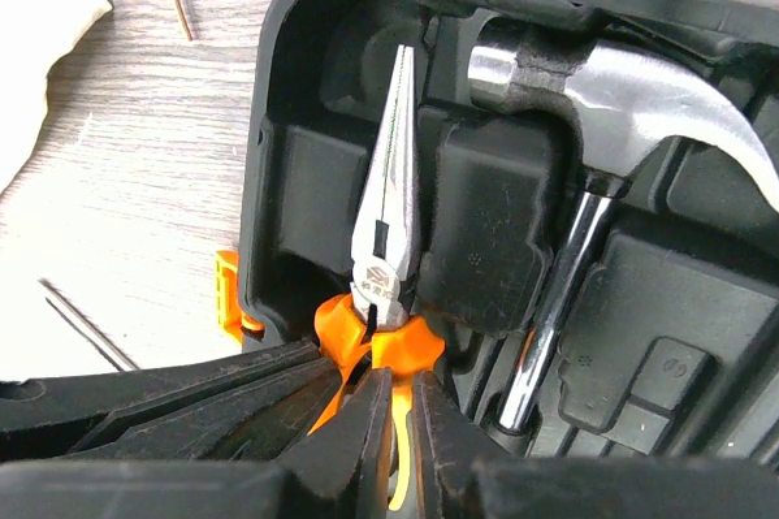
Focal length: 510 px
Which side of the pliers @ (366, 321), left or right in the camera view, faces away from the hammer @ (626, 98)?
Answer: Left.
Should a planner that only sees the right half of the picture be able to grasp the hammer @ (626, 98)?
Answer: Yes.
